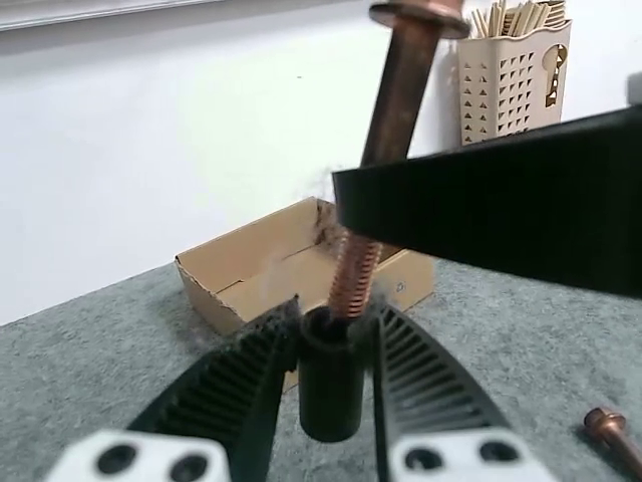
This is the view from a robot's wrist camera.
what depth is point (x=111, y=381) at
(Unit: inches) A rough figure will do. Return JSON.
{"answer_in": 13}

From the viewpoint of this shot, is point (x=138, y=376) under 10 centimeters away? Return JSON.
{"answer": false}

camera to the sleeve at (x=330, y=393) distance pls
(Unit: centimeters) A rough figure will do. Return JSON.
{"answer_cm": 12}

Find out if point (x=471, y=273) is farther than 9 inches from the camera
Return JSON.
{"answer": true}

